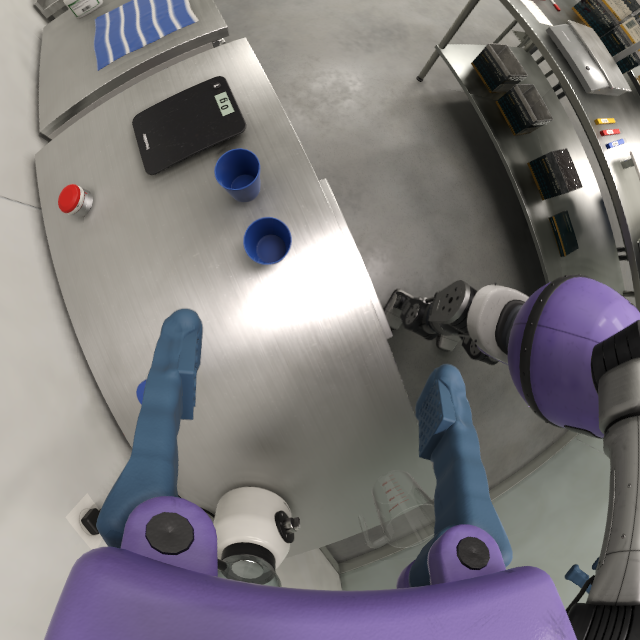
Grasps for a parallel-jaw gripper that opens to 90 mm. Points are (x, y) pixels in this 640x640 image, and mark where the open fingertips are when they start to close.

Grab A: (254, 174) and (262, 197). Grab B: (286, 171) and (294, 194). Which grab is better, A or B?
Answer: A

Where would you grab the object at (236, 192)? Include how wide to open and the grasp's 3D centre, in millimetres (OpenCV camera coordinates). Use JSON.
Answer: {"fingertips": [[222, 204], [268, 176]], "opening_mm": 88, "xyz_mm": [-122, -213, 470]}

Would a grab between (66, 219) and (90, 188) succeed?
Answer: Yes

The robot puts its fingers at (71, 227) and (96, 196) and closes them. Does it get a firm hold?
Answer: No

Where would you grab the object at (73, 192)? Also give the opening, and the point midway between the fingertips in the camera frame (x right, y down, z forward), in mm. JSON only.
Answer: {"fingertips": [[68, 219], [83, 183]], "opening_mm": 81, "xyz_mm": [-504, -246, 468]}

